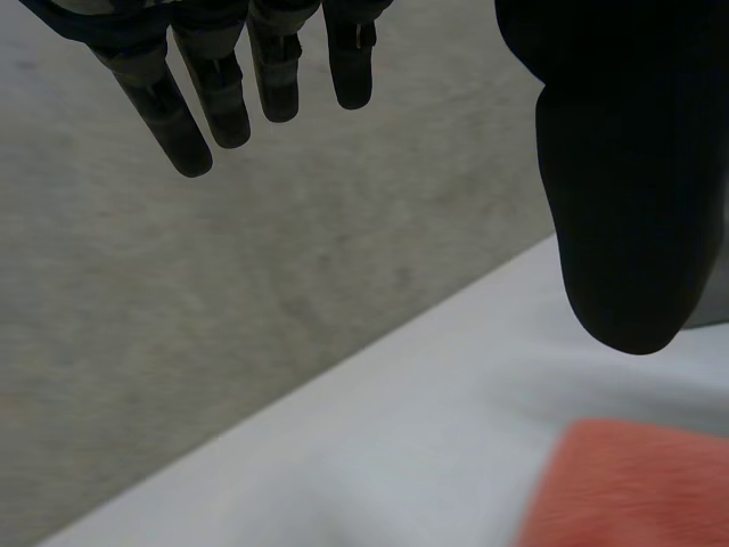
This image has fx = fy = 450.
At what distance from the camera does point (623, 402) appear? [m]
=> 0.374
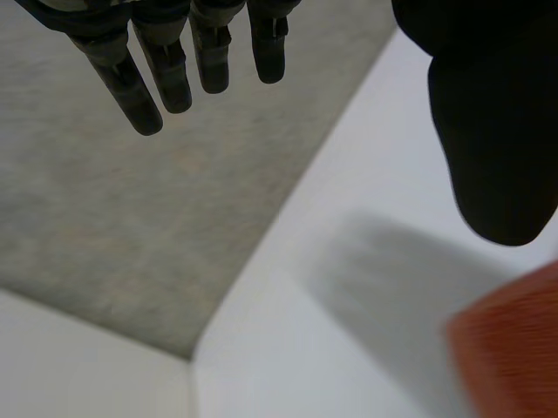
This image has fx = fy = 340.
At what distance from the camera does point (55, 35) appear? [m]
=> 0.387
